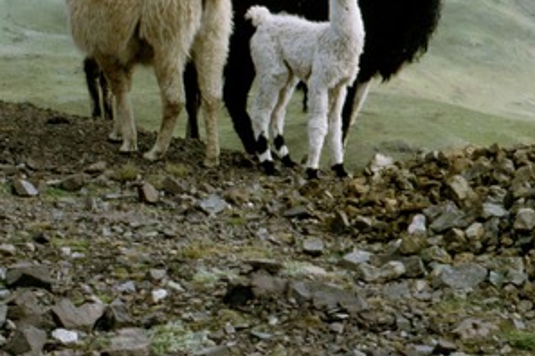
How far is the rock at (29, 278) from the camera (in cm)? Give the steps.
Opposite edges: (4, 277), (53, 279)
True size ≈ 34.6 cm
Apparent size = √((53 − 4)² + (279 − 277)²) = 49 px
Focal length ≈ 1030 px
Depth = focal length × true size / apparent size = 1030 × 34.6 / 49 = 727.3 cm
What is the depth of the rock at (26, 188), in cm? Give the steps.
Opposite edges: (11, 190), (38, 190)
True size ≈ 27.9 cm
Apparent size = 38 − 11 = 27 px
Depth = focal length × true size / apparent size = 1030 × 27.9 / 27 = 1064.3 cm
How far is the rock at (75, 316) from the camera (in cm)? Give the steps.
Opposite edges: (51, 309), (104, 313)
True size ≈ 34.9 cm
Apparent size = √((104 − 51)² + (313 − 309)²) = 53 px
Depth = focal length × true size / apparent size = 1030 × 34.9 / 53 = 678.2 cm
